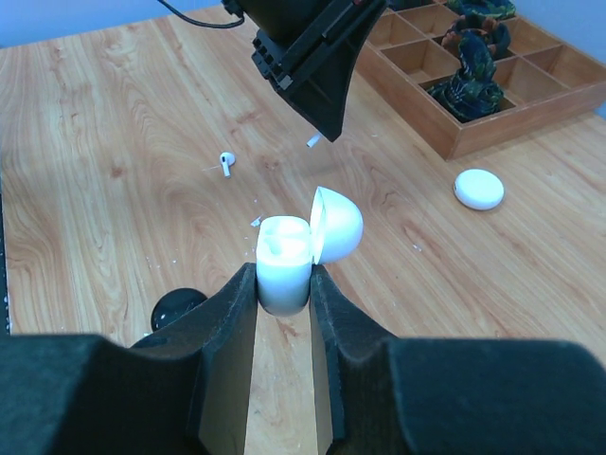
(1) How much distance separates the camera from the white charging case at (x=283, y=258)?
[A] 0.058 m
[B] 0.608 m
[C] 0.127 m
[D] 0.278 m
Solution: C
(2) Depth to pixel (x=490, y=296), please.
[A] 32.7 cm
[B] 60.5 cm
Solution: A
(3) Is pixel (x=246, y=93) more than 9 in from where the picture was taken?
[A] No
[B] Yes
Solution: B
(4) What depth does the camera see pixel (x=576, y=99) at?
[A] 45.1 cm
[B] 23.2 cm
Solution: A
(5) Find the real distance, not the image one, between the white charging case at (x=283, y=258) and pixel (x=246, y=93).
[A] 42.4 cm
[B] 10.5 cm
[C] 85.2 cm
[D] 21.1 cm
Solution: A
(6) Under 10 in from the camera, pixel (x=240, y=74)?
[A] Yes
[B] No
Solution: B
